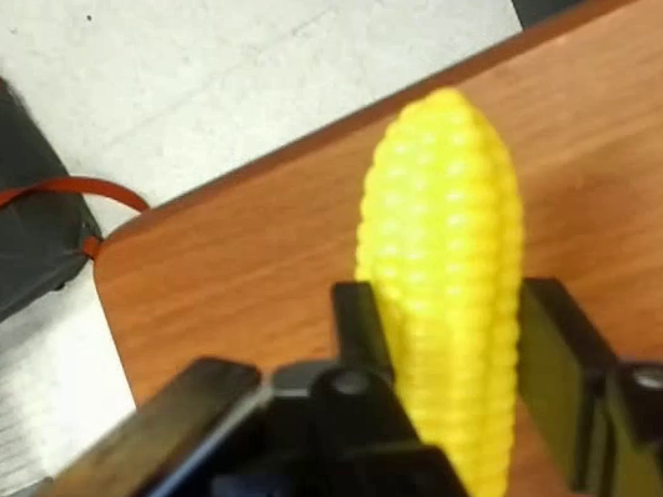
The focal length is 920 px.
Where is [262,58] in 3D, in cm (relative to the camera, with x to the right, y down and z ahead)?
(-8.3, -22.9, 109.6)

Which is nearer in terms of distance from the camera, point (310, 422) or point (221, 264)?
point (310, 422)

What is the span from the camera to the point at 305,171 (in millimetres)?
262

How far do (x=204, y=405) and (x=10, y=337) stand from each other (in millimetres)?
1291

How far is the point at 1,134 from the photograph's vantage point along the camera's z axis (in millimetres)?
1231

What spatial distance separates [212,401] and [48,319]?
4.061ft

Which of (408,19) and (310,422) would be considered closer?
(310,422)

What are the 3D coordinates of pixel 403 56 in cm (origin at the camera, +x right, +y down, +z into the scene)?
(7.9, -21.1, 101.0)

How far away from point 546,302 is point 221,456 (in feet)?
0.23

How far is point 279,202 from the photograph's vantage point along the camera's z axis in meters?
0.27

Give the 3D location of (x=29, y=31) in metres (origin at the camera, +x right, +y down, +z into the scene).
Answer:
(-0.422, -0.303, 1.264)

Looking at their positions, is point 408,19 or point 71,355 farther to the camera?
point 71,355

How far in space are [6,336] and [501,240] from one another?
1.26 m

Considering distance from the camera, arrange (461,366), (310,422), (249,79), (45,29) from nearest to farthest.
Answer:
1. (310,422)
2. (461,366)
3. (249,79)
4. (45,29)

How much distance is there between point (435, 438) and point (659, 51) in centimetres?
11.3

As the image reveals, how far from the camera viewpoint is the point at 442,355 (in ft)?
0.54

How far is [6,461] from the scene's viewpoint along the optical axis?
1.35 m

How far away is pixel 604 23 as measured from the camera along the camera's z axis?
0.22 meters

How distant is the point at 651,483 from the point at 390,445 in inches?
1.17

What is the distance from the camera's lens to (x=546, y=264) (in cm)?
23.5

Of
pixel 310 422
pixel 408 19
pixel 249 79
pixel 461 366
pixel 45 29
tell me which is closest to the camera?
pixel 310 422

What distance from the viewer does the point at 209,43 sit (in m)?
1.13

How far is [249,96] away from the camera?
110.8cm
